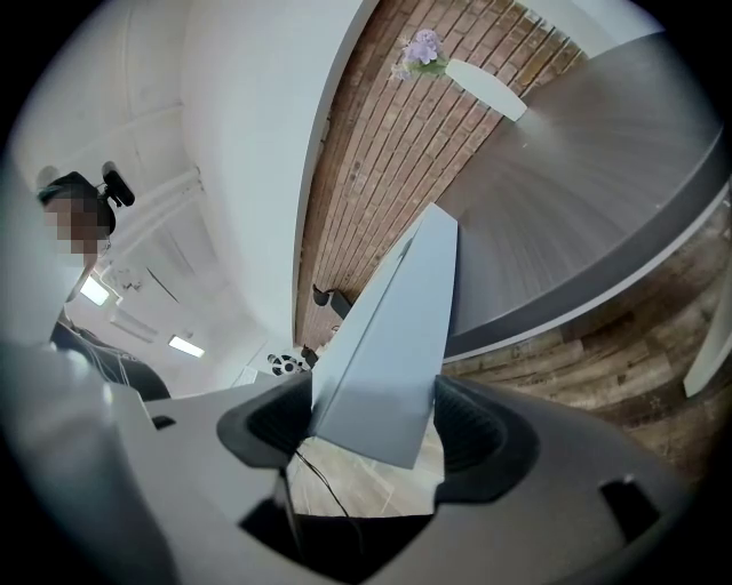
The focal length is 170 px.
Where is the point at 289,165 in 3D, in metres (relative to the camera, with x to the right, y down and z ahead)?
(-0.443, -0.679, 0.773)

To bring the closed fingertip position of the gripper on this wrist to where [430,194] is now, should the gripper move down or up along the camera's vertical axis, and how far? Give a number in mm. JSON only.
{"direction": "up", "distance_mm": 511}

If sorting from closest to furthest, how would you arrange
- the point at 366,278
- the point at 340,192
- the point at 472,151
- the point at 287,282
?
the point at 472,151
the point at 340,192
the point at 366,278
the point at 287,282

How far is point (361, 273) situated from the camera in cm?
134.2

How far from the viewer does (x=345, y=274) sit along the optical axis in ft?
4.690

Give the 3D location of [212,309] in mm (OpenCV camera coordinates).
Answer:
(-2992, 369, 2572)

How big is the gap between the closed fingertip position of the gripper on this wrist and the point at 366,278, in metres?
1.257

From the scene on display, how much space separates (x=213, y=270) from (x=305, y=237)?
228.1 cm

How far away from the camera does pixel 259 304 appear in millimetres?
2651

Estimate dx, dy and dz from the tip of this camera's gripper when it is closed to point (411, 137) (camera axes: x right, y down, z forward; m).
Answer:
(0.182, -0.720, 0.497)

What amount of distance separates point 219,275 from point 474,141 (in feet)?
11.944

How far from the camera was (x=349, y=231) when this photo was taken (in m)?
1.114

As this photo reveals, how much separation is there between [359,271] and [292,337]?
2.685 m

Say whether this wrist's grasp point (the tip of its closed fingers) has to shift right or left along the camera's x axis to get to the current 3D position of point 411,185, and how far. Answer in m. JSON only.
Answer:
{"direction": "right", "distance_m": 0.202}

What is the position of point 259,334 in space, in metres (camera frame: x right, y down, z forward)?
(-2.707, 1.082, 3.689)

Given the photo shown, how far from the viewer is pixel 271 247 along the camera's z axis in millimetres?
1372

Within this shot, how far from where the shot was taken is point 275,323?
3033 millimetres

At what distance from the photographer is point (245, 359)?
3323 mm

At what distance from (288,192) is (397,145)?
672mm

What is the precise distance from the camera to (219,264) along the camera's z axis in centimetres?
232.8

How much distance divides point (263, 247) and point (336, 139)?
114.3 centimetres

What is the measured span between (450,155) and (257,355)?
4.704 metres

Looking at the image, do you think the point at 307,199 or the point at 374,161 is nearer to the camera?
the point at 374,161

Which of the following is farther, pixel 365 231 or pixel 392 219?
pixel 365 231

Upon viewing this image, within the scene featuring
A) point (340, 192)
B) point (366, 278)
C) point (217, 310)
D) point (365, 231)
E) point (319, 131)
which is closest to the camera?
point (319, 131)

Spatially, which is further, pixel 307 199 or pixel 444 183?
pixel 307 199

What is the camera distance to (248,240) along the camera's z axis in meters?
1.461
